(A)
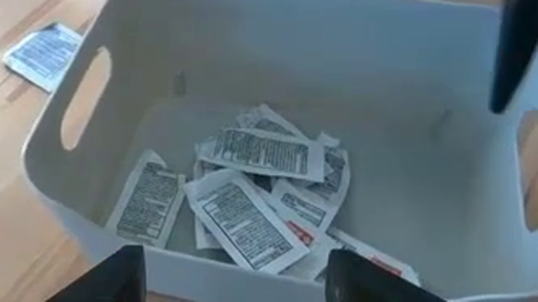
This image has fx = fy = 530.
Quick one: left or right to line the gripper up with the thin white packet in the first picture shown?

left

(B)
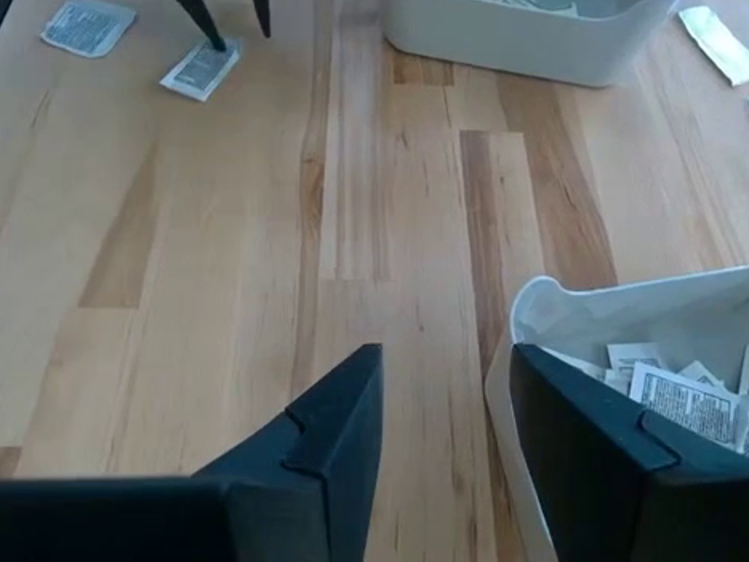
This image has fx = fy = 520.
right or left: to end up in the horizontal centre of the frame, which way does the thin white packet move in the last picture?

right

